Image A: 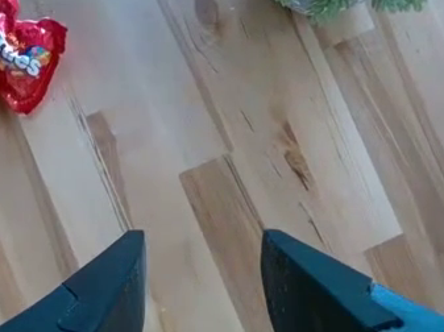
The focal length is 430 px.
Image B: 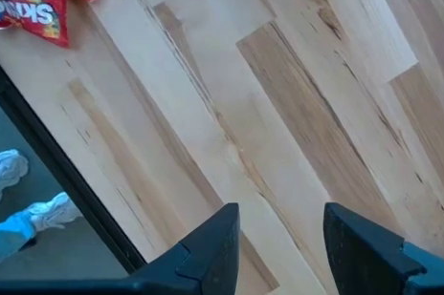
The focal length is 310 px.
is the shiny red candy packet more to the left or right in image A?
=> left
